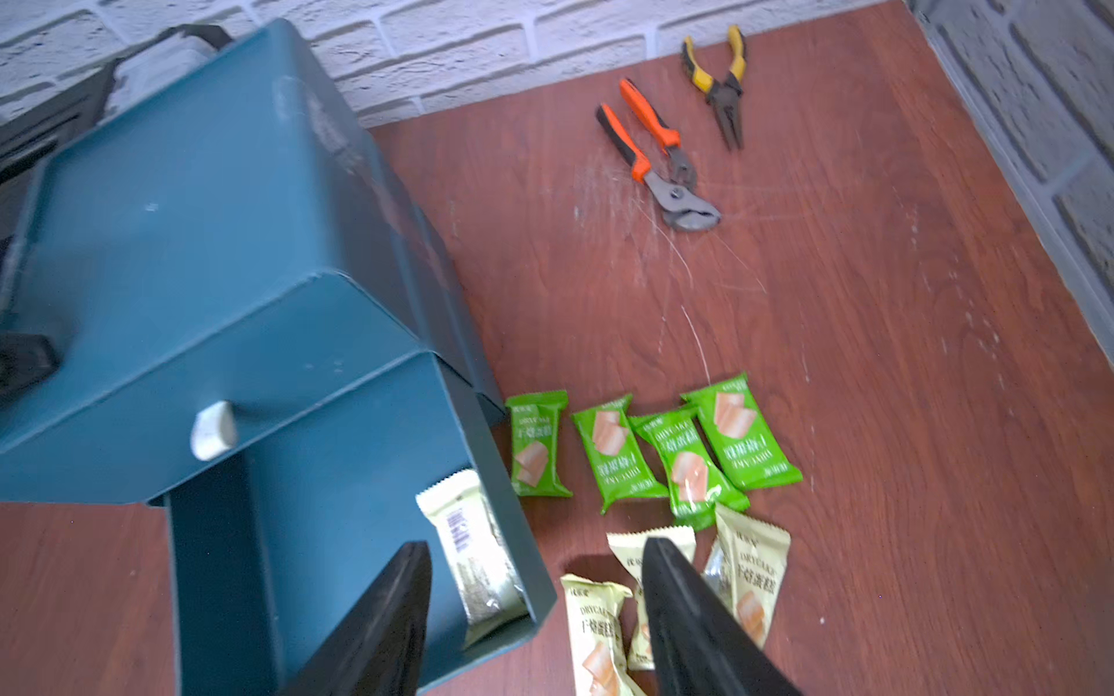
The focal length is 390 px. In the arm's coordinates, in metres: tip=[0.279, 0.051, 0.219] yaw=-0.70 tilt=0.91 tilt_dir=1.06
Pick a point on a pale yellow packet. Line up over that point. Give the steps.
Pale yellow packet: at (628, 544)
Where the gripper would land: (607, 545)
Gap right in the image ≈ 0.014 m
Gap up in the image ≈ 0.001 m
Image right, in the arm's axes = (cos(yaw), sin(yaw)) = (cos(-0.70), sin(-0.70)) = (0.765, -0.644)
Image up, in the arm's axes = (-sin(yaw), cos(yaw)) = (0.644, 0.765)
Move = gap right × image right + gap up × image up = 0.014 × (0.765, -0.644) + 0.001 × (0.644, 0.765) = (0.011, -0.008) m
Target = tip + move = (0.279, 0.051) + (0.011, -0.008) = (0.290, 0.043) m
Distance to move = √(0.011² + (-0.008)²) = 0.014 m
Lined up before moving (within 0.02 m)? 0.014 < 0.02, so yes
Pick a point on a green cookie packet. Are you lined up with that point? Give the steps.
Green cookie packet: at (621, 470)
Where the gripper would land: (607, 545)
Gap right in the image ≈ 0.011 m
Gap up in the image ≈ 0.046 m
Image right, in the arm's axes = (cos(yaw), sin(yaw)) = (cos(-0.70), sin(-0.70)) = (0.765, -0.644)
Image up, in the arm's axes = (-sin(yaw), cos(yaw)) = (0.644, 0.765)
Move = gap right × image right + gap up × image up = 0.011 × (0.765, -0.644) + 0.046 × (0.644, 0.765) = (0.038, 0.028) m
Target = tip + move = (0.279, 0.051) + (0.038, 0.028) = (0.317, 0.079) m
Distance to move = √(0.038² + 0.028²) = 0.047 m
Lined up (within 0.02 m)? 0.047 ≥ 0.02, so no
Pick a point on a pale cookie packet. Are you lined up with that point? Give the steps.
Pale cookie packet: at (756, 542)
Where the gripper would land: (607, 545)
Gap right in the image ≈ 0.092 m
Gap up in the image ≈ 0.003 m
Image right, in the arm's axes = (cos(yaw), sin(yaw)) = (cos(-0.70), sin(-0.70)) = (0.765, -0.644)
Image up, in the arm's axes = (-sin(yaw), cos(yaw)) = (0.644, 0.765)
Move = gap right × image right + gap up × image up = 0.092 × (0.765, -0.644) + 0.003 × (0.644, 0.765) = (0.072, -0.057) m
Target = tip + move = (0.279, 0.051) + (0.072, -0.057) = (0.351, -0.006) m
Distance to move = √(0.072² + (-0.057)²) = 0.092 m
Lined up (within 0.02 m)? 0.092 ≥ 0.02, so no
